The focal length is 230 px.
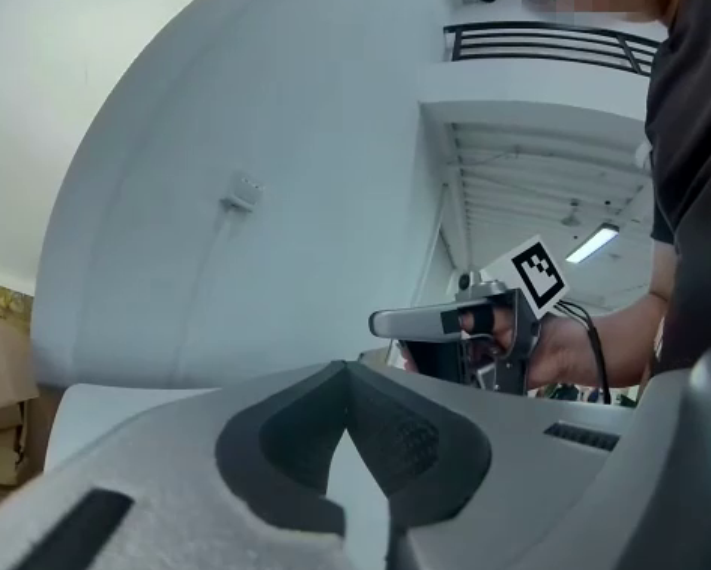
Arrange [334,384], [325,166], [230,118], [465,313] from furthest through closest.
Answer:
[325,166]
[230,118]
[465,313]
[334,384]

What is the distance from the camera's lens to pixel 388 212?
1.250m

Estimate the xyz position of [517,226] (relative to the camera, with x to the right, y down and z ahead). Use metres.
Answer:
(2.369, -0.774, 2.856)

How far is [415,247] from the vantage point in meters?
1.853

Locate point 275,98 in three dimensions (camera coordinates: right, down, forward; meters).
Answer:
(-0.217, -0.508, 0.475)

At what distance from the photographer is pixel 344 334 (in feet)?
4.001

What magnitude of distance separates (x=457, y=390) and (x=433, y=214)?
7.488 ft

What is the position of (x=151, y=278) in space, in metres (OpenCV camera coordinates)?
(-0.439, 0.003, 0.387)

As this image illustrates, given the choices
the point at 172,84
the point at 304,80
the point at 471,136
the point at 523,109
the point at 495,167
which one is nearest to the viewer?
the point at 172,84

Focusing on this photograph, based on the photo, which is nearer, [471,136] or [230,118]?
[230,118]

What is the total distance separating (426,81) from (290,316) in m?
1.721

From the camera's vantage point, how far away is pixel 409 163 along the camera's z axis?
1.321 metres

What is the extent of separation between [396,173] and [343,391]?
130.9 cm

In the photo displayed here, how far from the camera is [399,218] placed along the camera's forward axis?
4.586 feet

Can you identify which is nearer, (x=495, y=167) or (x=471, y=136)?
(x=471, y=136)

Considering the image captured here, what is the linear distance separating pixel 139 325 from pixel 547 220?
366.9 centimetres

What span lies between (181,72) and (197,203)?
295mm

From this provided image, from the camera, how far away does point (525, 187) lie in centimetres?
198.8

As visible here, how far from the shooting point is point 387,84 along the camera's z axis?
0.874 metres

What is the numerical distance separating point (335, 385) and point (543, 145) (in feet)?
7.619

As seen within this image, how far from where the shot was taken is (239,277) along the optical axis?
0.589 meters

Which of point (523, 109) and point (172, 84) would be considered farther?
point (523, 109)

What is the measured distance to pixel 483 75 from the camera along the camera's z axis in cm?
99.4
